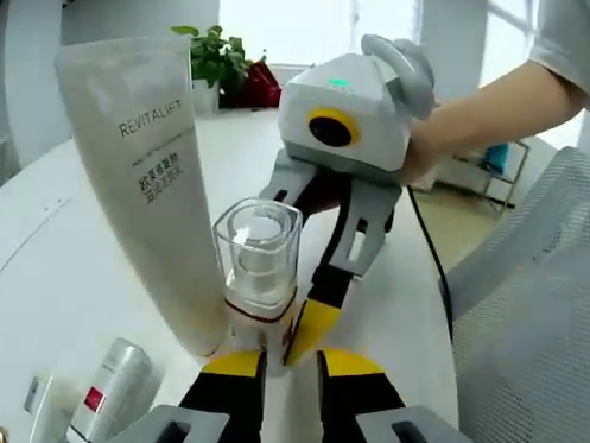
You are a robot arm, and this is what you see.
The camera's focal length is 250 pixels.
depth of pixel 132,59
No need to be exact. -> 5 cm
How far does pixel 234,95 lie from the point of view of this shot? No need to be exact. -> 84 cm
What's farther from the viewpoint: pixel 356,147 or pixel 271,121? -> Pixel 271,121
which one closer to camera, pixel 109,375 or pixel 482,235? -> Pixel 109,375
distance from camera to pixel 305,190? No need to be exact. -> 17 cm
What's the length of the vector from pixel 132,59 to pixel 234,95? No need to be exact. -> 91 cm
